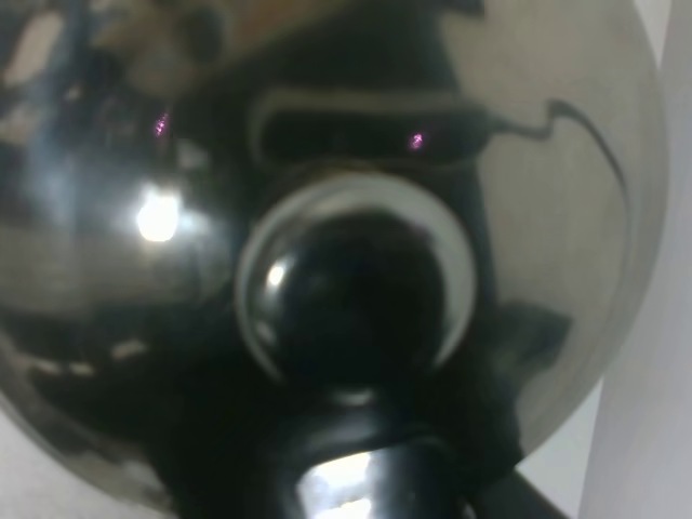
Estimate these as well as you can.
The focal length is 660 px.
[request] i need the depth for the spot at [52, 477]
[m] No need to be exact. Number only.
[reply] 0.23
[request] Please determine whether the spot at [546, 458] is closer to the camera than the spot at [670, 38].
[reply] No.
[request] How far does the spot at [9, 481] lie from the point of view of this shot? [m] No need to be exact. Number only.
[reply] 0.22
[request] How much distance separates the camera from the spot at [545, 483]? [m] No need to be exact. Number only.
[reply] 0.51
